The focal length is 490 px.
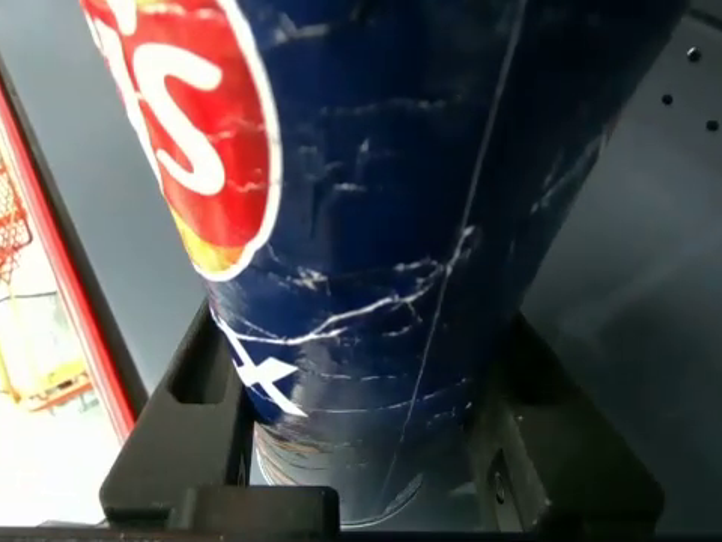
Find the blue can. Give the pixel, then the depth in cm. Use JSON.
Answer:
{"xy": [442, 226], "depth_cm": 5.5}

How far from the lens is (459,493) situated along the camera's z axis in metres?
0.182

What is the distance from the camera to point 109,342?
223 millimetres

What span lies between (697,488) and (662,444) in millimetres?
17

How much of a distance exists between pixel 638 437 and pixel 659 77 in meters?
0.180

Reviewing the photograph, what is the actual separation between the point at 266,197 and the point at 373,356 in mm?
30

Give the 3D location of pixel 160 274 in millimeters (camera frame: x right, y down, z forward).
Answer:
(-106, 2, 254)

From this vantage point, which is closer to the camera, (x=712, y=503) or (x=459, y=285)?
(x=459, y=285)

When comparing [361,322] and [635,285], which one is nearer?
[361,322]

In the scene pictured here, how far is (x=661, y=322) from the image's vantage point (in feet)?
0.780

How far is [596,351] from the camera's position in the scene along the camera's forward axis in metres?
0.229

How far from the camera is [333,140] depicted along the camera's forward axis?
45mm

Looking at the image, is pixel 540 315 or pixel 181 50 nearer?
pixel 181 50

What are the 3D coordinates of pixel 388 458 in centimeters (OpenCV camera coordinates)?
(0.5, 3.6, 9.8)

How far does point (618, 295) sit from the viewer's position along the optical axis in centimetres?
24.5

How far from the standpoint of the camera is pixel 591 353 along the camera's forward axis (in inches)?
9.02

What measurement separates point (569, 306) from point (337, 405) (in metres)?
0.190

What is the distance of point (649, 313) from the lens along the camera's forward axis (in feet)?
0.788
